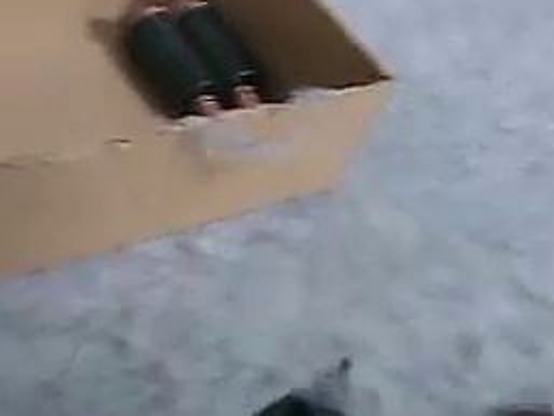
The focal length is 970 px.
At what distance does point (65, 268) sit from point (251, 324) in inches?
2.07

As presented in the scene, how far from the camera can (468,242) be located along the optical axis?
347 mm

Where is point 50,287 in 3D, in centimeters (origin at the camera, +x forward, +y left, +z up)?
(26.8, 5.9, -2.1)

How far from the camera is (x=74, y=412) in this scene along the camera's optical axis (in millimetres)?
242

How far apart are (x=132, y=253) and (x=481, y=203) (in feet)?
0.48

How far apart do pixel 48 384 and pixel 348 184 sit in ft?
0.46

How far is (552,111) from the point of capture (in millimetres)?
445

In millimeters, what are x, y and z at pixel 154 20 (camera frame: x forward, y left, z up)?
(341, 41, 63)

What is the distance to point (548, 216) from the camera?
37.9 cm

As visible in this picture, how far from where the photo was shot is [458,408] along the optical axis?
0.29 metres

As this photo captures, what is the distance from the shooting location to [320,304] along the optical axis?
298mm

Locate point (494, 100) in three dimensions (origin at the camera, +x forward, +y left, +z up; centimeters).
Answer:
(43.0, -9.7, 4.9)

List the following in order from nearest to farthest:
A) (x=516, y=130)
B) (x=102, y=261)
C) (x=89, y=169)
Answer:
(x=89, y=169), (x=102, y=261), (x=516, y=130)

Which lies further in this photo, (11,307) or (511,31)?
(511,31)

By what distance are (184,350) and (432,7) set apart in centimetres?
26.6

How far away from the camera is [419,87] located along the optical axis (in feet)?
1.35

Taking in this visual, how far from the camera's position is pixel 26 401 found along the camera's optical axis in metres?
0.24

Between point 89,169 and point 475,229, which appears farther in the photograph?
point 475,229

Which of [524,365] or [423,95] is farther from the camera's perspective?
[423,95]

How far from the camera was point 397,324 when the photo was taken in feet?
1.00

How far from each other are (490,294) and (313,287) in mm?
69

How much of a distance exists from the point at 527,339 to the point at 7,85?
18.6 centimetres

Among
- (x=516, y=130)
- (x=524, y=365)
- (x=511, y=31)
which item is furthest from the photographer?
(x=511, y=31)
